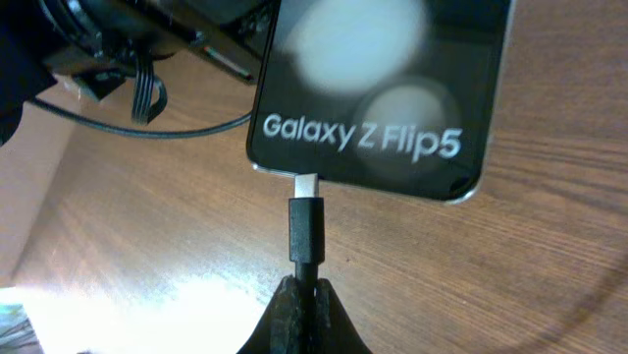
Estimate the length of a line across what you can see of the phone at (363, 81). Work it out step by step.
Real size ≈ 7.1 cm
Endpoints: (263, 64), (493, 104)
Size in the image = √((493 - 263)² + (104 - 64)²) = 233 px
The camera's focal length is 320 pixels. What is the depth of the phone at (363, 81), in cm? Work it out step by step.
Depth = focal length × real size / size in the image = 320 × 7.1 / 233 = 9.8 cm
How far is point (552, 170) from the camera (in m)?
0.181
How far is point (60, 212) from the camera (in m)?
0.557
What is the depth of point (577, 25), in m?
0.194
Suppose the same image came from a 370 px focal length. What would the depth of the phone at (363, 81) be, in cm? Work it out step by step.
Depth = focal length × real size / size in the image = 370 × 7.1 / 233 = 11.3 cm
